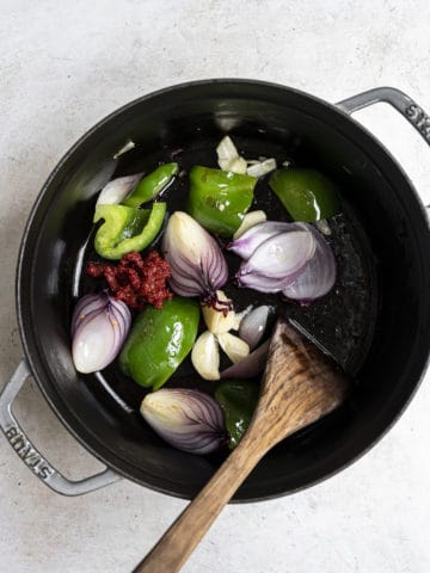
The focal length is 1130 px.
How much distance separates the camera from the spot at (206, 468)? 71.2 centimetres
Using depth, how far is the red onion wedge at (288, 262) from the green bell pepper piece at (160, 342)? 9.6 centimetres
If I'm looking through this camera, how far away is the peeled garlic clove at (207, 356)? 72.0 centimetres
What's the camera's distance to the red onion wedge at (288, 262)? 71.8 centimetres
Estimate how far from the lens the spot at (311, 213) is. 73.2 centimetres
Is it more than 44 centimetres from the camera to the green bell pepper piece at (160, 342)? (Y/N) Y
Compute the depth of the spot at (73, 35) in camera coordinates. 74.8 centimetres
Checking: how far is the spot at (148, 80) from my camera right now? 74.3 centimetres
